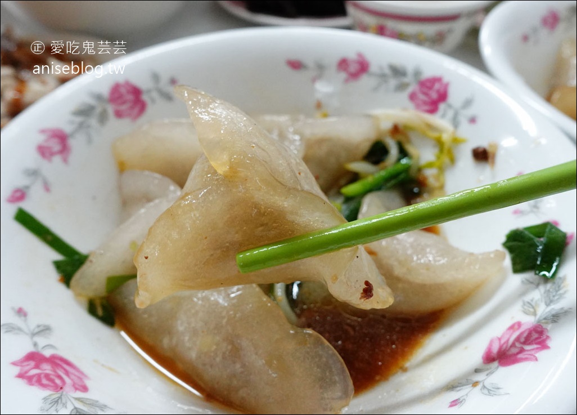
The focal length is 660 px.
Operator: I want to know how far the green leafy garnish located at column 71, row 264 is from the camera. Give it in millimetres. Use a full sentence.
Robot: From the viewpoint of this photo, the green leafy garnish located at column 71, row 264 is 206 mm away.
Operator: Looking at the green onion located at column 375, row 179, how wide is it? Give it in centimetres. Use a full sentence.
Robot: The width of the green onion located at column 375, row 179 is 0.5 cm.
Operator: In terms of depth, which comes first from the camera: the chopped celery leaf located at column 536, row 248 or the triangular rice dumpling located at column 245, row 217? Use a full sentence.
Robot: In the comparison between the chopped celery leaf located at column 536, row 248 and the triangular rice dumpling located at column 245, row 217, the closer to the camera is the triangular rice dumpling.
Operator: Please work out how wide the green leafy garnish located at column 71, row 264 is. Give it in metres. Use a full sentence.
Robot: Edge to edge, the green leafy garnish located at column 71, row 264 spans 0.010 m.
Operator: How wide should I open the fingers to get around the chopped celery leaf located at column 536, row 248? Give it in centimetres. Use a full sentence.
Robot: A gripper closing on the chopped celery leaf located at column 536, row 248 needs an opening of about 1.6 cm.
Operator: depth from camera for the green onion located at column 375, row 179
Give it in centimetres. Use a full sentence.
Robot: The range from the camera to the green onion located at column 375, row 179 is 23.6 cm.
